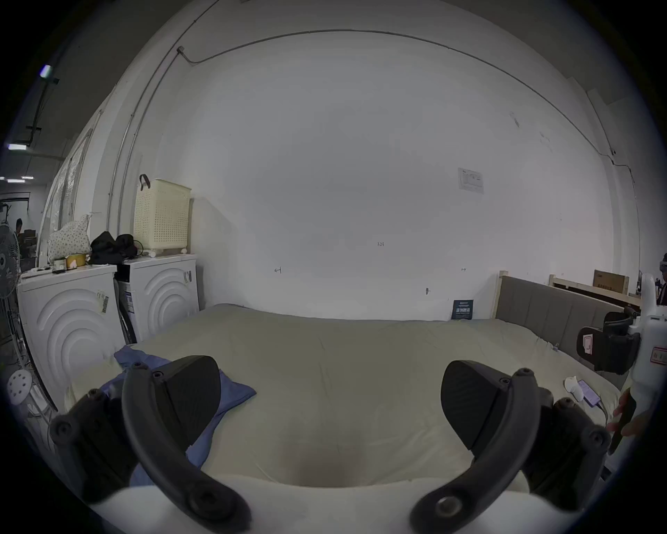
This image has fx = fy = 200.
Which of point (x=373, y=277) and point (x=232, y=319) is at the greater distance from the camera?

point (x=373, y=277)

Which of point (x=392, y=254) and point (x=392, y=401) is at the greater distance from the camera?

point (x=392, y=254)

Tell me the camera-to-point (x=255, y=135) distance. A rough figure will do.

115 centimeters

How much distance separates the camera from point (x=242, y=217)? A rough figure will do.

122 centimeters

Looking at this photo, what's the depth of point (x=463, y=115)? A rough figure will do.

104 centimeters

